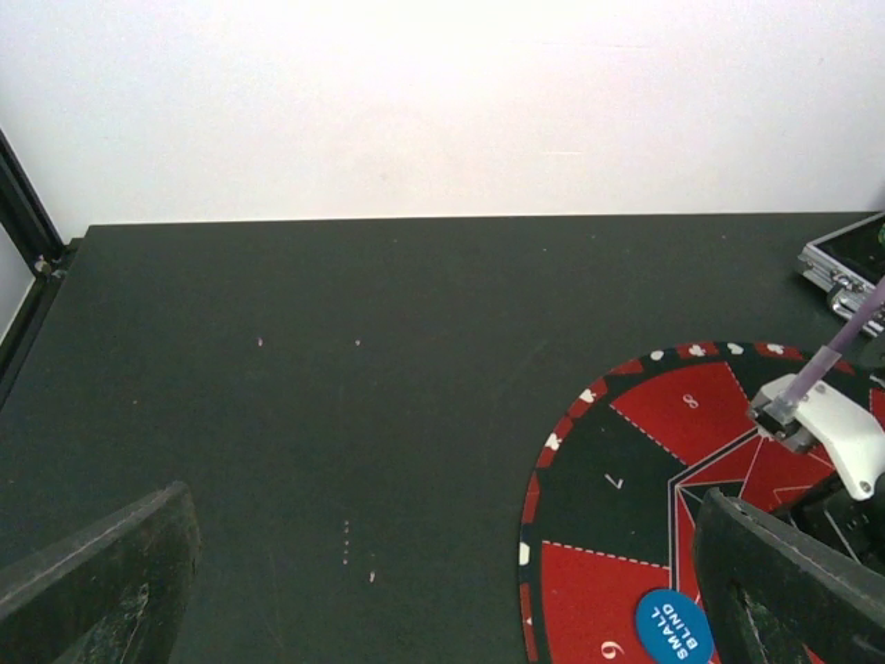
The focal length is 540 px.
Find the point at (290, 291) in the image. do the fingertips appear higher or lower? lower
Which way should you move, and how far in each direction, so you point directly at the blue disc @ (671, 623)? right by 142 mm; down by 241 mm
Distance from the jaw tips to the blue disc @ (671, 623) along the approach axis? ~159 mm
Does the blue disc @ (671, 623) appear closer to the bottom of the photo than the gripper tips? yes
